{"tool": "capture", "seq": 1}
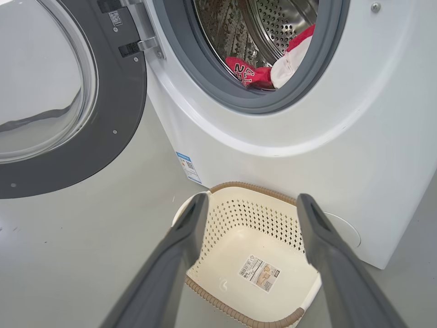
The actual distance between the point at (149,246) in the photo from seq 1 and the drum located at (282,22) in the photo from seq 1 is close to 65.3 cm.
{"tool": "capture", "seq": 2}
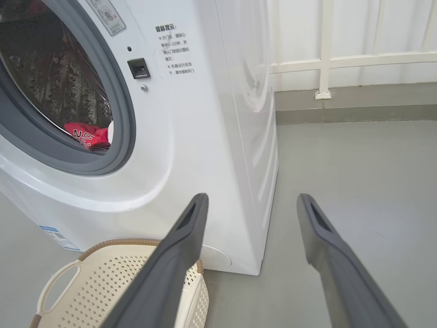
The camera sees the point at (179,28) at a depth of 20.5 cm.
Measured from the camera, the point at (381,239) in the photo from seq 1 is 32.0 cm away.
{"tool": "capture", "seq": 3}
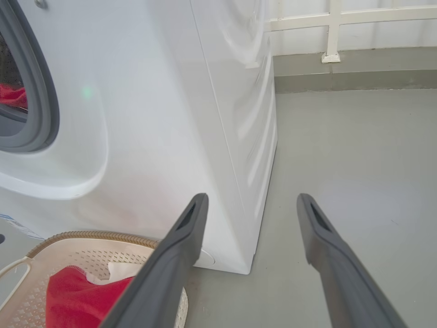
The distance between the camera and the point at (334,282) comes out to 6.0 cm.
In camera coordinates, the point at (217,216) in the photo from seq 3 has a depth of 26.0 cm.
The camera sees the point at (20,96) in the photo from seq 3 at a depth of 35.2 cm.
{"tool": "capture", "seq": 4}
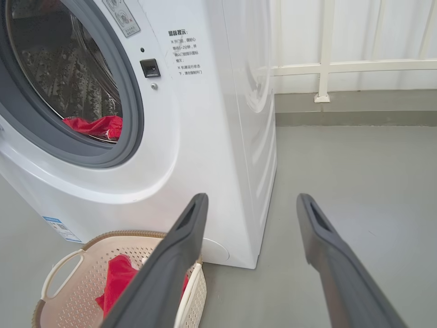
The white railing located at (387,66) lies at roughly 83.8 cm from the camera.
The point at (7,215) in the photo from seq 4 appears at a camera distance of 92.5 cm.
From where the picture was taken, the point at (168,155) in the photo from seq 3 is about 20.8 cm away.
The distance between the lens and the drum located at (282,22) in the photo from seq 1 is 52.8 cm.
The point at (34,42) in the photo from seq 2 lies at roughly 49.2 cm from the camera.
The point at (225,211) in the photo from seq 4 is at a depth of 37.8 cm.
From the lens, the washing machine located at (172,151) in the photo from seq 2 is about 30.4 cm away.
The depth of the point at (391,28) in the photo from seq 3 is 77.6 cm.
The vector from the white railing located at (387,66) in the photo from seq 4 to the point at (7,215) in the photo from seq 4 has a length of 164.0 cm.
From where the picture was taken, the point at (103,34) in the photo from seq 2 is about 24.8 cm away.
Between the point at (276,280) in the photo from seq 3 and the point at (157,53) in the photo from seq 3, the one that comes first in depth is the point at (157,53) in the photo from seq 3.
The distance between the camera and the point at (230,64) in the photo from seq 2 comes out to 26.8 cm.
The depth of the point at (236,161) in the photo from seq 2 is 30.2 cm.
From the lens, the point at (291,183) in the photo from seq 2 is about 68.0 cm away.
